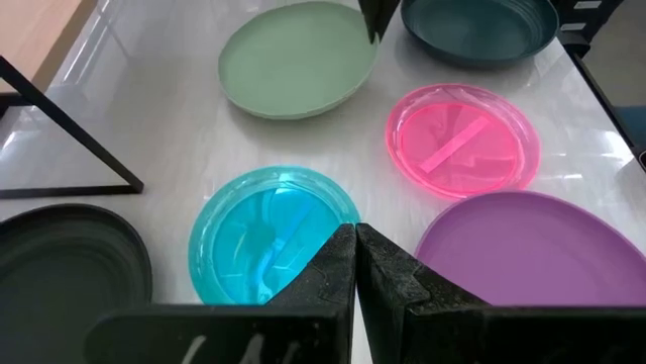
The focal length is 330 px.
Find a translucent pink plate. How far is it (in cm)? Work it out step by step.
Location: (462, 145)
Endpoints: (388, 151), (532, 128)
Size in pixels = √((532 − 388)² + (151 − 128)²) = 146 px
Real size ≈ 16.2 cm
Distance from the camera = focal length × real size / size in pixels = 330 × 16.2 / 146 = 36.6 cm
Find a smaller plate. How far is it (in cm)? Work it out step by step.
Location: (273, 215)
Endpoints: (196, 288), (322, 175)
Size in pixels = √((322 − 196)² + (288 − 175)²) = 169 px
Real size ≈ 15.3 cm
Distance from the camera = focal length × real size / size in pixels = 330 × 15.3 / 169 = 29.9 cm
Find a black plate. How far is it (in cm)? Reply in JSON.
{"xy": [75, 262], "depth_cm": 29.3}
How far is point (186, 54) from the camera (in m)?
0.446
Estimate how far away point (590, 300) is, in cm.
26.3
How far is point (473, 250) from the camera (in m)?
0.290
